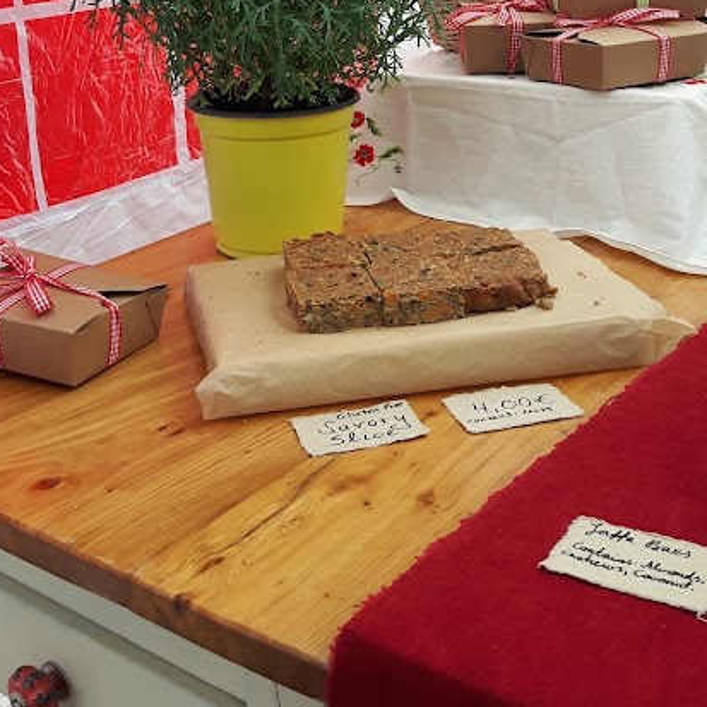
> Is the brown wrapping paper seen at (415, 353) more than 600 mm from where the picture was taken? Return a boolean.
true
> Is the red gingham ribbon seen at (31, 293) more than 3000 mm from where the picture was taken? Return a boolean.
false
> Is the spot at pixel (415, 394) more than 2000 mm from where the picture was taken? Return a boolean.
false
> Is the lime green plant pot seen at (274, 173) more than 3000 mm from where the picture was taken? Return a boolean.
false
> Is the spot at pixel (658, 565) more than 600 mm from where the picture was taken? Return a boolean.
true
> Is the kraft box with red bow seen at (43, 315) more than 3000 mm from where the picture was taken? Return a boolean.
false
